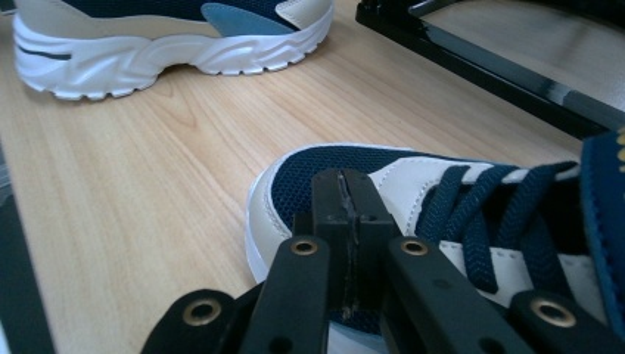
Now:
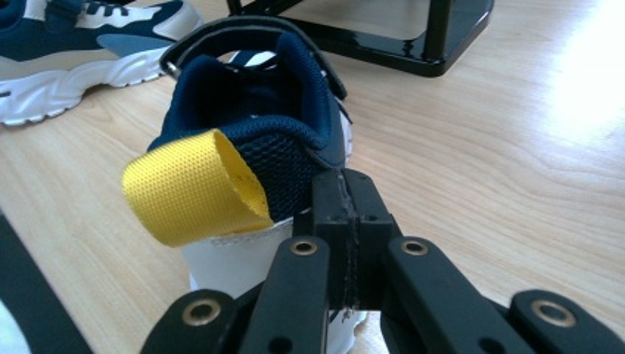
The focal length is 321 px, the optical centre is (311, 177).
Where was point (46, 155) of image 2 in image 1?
[101, 161]
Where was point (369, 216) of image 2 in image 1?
on the gripper
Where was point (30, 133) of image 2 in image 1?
[83, 113]
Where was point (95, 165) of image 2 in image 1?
[169, 203]
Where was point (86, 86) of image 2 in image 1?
[167, 64]
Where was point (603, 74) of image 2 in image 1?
out of view
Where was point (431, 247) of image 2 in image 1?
on the gripper
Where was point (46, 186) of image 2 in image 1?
[96, 221]
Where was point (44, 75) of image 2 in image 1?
[120, 42]
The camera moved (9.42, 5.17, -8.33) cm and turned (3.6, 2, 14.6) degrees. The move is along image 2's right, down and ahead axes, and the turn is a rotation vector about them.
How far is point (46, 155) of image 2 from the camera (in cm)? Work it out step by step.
In image 1: (101, 161)
Lens distortion: small
Corrected for the turn = (101, 161) rotated by (-3.6, -2, -14.6) degrees = (89, 237)
Parallax in y = 237 − 155 = 82 px
Pixels from centre = 237 − 177 = 60 px
Depth = (focal length × move down − pixels from centre × move ahead) ÷ parallax = (321 × 5.17 − 60 × (-8.33)) ÷ 82 = (1659.57 − (-499.8)) ÷ 82 = 2159.37 ÷ 82 = 26.3 cm
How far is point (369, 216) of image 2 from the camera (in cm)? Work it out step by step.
In image 1: it moves with the camera, so can't triangulate
Estimated depth ≈ 8.2 cm
